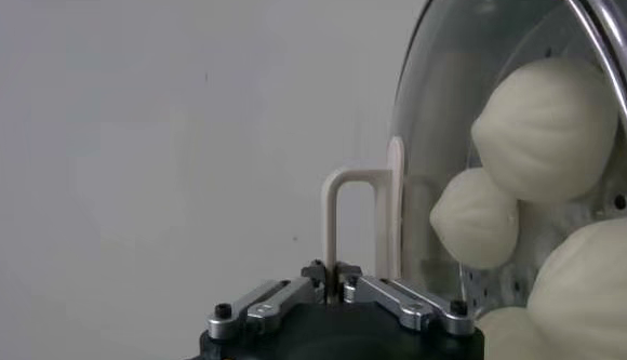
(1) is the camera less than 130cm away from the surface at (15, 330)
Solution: yes
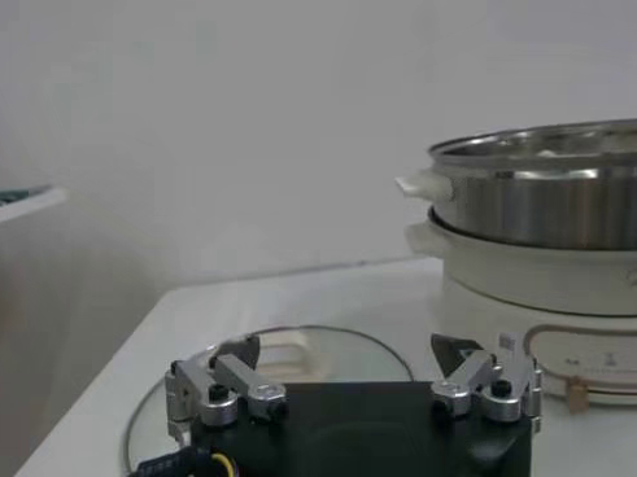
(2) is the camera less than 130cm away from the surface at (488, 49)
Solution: yes
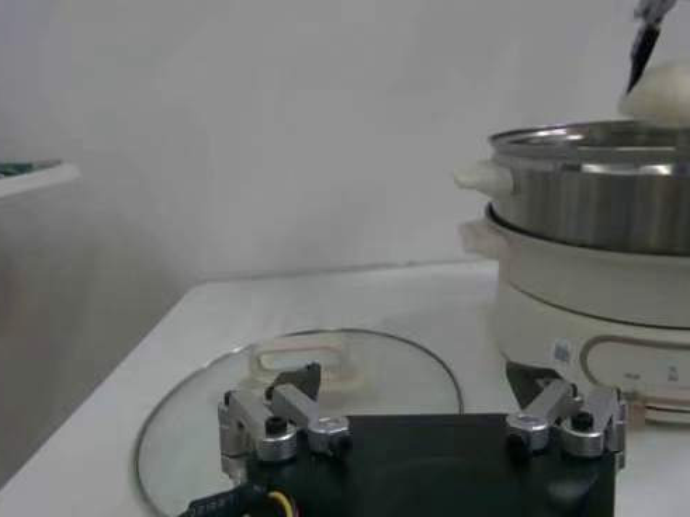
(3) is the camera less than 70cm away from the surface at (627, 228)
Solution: yes
